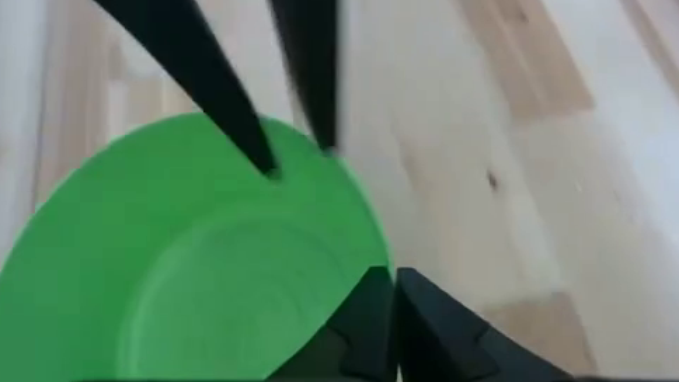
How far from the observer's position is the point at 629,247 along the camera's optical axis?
17.6 centimetres

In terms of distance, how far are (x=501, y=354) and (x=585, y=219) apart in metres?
0.143

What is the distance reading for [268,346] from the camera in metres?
0.158

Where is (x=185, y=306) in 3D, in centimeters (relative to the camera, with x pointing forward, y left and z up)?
(16.1, 5.5, -4.1)

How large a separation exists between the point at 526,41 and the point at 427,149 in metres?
0.080

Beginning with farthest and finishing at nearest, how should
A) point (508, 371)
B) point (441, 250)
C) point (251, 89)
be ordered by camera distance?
point (251, 89) > point (441, 250) > point (508, 371)

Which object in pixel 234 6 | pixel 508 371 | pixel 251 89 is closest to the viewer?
pixel 508 371

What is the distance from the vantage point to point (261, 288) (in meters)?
0.159

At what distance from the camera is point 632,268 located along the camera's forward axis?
172 millimetres

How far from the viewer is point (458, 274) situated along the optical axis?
0.178 meters

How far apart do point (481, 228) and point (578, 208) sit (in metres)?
0.041

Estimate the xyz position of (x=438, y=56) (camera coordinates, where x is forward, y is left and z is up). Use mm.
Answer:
(226, -49, 66)

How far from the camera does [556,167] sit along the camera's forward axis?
0.636 ft

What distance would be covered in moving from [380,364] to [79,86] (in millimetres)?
239

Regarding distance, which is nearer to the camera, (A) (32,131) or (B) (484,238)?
(B) (484,238)

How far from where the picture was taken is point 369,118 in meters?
0.214

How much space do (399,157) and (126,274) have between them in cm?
11.8

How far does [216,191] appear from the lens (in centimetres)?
15.1

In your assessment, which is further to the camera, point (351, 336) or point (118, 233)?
point (118, 233)

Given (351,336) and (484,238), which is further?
(484,238)

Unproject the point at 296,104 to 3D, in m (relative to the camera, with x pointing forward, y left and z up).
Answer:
(0.221, 0.020, 0.041)

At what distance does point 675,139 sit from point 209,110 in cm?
19.9

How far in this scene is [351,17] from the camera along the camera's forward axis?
9.53 inches
